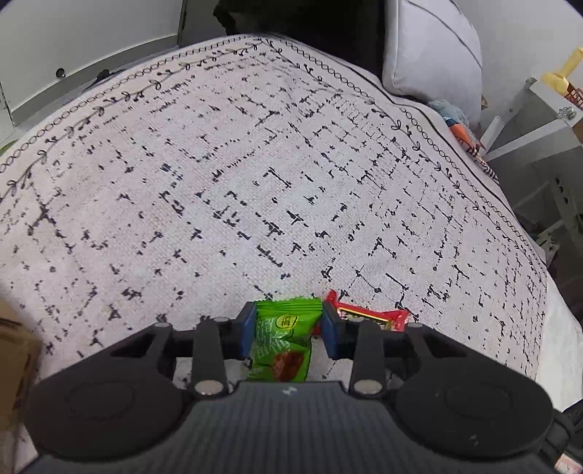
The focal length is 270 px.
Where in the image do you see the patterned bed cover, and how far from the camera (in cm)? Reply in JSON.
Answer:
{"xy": [254, 175], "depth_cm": 21.0}

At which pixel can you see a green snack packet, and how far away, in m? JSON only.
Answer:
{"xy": [286, 337], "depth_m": 0.137}

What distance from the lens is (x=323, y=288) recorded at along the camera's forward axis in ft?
0.616

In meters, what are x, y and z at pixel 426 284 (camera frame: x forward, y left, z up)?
(0.215, -0.120, -0.036)

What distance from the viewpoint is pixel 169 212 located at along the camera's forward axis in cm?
17.8

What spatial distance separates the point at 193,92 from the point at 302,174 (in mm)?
146

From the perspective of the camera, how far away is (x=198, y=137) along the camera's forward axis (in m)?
0.211

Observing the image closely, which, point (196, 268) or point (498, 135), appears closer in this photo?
point (196, 268)

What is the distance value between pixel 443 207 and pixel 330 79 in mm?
219

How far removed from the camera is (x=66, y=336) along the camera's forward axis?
12.2cm

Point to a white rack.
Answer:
[536,113]

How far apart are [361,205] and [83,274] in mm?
226

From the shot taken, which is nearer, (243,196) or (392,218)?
(243,196)

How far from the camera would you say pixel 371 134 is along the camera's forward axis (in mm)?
283

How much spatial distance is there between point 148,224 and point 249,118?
0.138 meters

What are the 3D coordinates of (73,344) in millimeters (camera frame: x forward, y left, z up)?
(122, 136, -64)

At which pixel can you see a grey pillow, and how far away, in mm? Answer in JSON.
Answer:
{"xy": [433, 50], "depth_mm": 302}

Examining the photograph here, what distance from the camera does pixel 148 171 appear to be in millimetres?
186

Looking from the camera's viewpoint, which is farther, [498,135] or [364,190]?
[498,135]

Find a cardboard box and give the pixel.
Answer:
(14, 350)

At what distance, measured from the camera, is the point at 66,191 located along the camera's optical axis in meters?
0.158

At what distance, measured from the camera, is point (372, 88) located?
32.2 cm

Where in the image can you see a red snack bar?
[368, 314]
